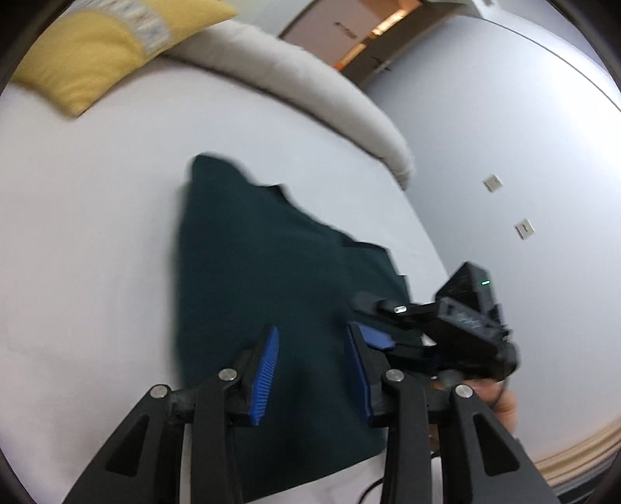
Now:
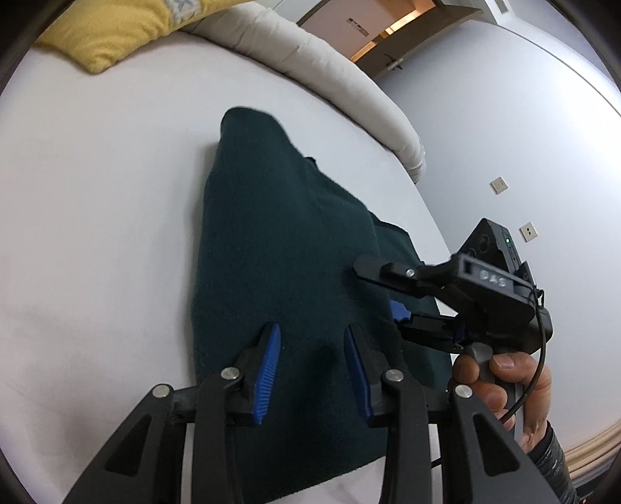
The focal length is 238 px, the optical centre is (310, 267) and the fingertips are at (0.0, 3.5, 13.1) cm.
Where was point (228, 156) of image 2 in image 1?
[197, 203]
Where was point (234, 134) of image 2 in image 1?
[200, 183]
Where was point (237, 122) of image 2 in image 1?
[202, 171]
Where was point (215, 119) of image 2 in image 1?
[184, 165]
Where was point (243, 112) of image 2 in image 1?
[206, 161]
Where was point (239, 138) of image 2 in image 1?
[205, 187]
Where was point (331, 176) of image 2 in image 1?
[300, 204]
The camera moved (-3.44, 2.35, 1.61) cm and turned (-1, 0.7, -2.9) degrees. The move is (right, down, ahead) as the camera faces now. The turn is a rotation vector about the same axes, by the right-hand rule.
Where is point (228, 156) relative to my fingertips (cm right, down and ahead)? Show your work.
In image 1: (197, 203)
Lens distortion: too large to triangulate
Estimated depth ≈ 15.5 cm
Right of the camera ≈ -6.1 cm
Down from the camera ≈ -8.2 cm
Offset = (right, down, depth) - fingertips = (-6.1, -8.2, 15.5) - (0.0, 3.5, 13.1) = (-6.1, -11.7, 2.4) cm
Would closing now pinch that exact spot? no
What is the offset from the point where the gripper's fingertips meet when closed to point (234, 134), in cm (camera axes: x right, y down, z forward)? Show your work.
In image 1: (200, 183)
Lens distortion: too large to triangulate
Estimated depth ≈ 16.4 cm
Right of the camera ≈ -6.2 cm
Down from the camera ≈ -10.8 cm
Offset = (right, down, depth) - fingertips = (-6.2, -10.8, 16.4) - (0.0, 3.5, 13.1) = (-6.2, -14.3, 3.3) cm
Would closing now pinch that exact spot? no
